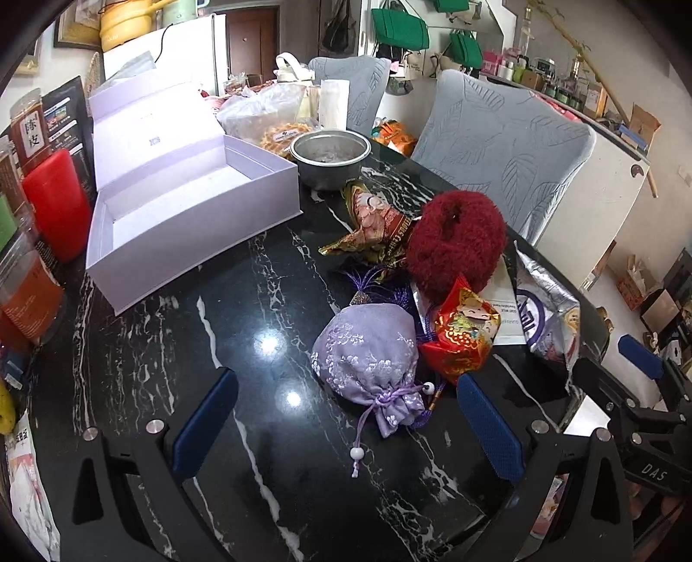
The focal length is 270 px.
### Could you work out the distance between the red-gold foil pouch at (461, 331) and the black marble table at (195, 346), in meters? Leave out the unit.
0.180

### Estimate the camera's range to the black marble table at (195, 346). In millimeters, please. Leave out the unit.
169

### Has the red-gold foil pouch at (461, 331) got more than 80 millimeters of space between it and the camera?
Yes

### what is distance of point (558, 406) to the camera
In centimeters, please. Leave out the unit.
14.3

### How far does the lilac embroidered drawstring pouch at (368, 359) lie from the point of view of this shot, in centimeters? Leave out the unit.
13.4

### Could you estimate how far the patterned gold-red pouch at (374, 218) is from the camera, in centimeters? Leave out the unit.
19.4

